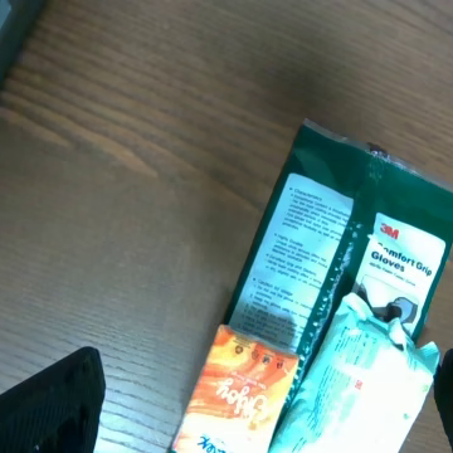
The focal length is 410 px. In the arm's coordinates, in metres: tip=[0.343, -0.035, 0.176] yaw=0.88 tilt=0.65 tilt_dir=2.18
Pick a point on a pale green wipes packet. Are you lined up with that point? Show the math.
Pale green wipes packet: at (366, 385)
Going straight down, the gripper lands at: (210, 322)
Offset right in the picture ≈ 0.092 m
Offset up in the picture ≈ -0.036 m
Picture right, in the arm's axes = (cos(yaw), sin(yaw)) = (cos(0.88), sin(0.88)) = (0.637, 0.771)
Picture up, in the arm's axes = (-sin(yaw), cos(yaw)) = (-0.771, 0.637)
Move = offset right * picture right + offset up * picture up = 0.092 * (0.637, 0.771) + (-0.036) * (-0.771, 0.637) = (0.086, 0.048) m
Goal = tip + move = (0.343, -0.035) + (0.086, 0.048) = (0.429, 0.013) m
Length of the move = sqrt(0.086^2 + 0.048^2) = 0.098 m
Lined up (within 0.02 m)? 0.098 >= 0.02, so no
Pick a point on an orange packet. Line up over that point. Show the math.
Orange packet: at (248, 370)
Going straight down, the gripper lands at: (210, 322)
Offset right in the picture ≈ 0.019 m
Offset up in the picture ≈ -0.025 m
Picture right, in the arm's axes = (cos(yaw), sin(yaw)) = (cos(0.88), sin(0.88)) = (0.637, 0.771)
Picture up, in the arm's axes = (-sin(yaw), cos(yaw)) = (-0.771, 0.637)
Move = offset right * picture right + offset up * picture up = 0.019 * (0.637, 0.771) + (-0.025) * (-0.771, 0.637) = (0.031, -0.001) m
Goal = tip + move = (0.343, -0.035) + (0.031, -0.001) = (0.374, -0.036) m
Length of the move = sqrt(0.031^2 + (-0.001)^2) = 0.031 m
Lined up before moving (within 0.02 m)? 0.031 >= 0.02, so no
